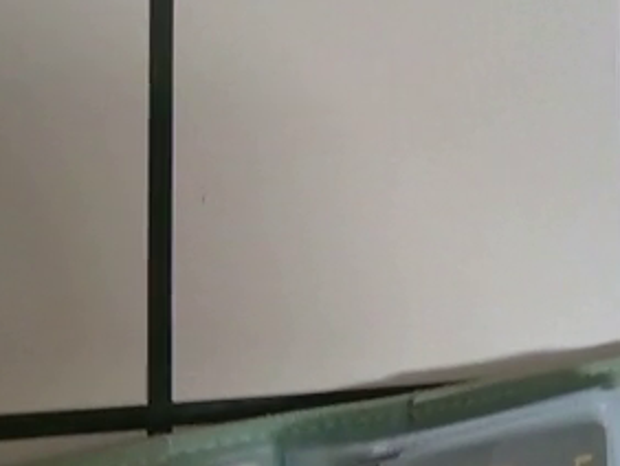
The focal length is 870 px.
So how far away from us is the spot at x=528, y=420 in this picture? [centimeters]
15.9
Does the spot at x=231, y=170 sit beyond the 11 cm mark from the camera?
Yes.
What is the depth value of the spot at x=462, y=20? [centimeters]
16.2
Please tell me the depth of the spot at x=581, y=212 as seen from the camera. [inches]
6.8
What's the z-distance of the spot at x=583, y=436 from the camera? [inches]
6.5
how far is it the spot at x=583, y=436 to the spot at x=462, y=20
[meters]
0.082
